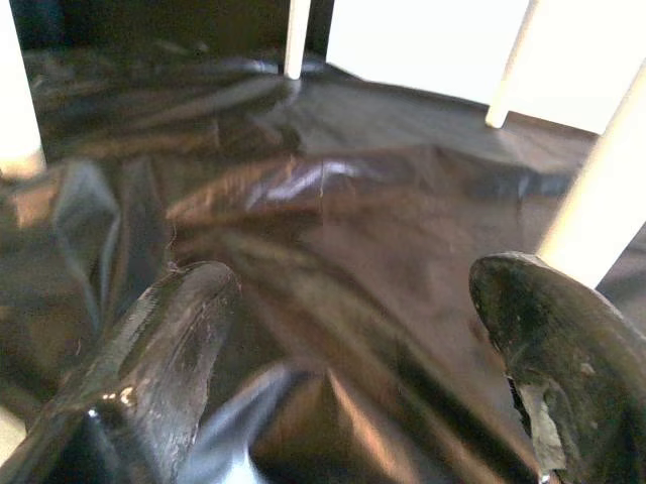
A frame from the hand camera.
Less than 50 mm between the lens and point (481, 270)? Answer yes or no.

no

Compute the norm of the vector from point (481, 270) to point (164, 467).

75 mm

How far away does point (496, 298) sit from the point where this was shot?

89 mm

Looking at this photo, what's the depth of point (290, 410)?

154 mm

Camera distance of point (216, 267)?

89 mm

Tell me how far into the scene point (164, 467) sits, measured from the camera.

67 mm

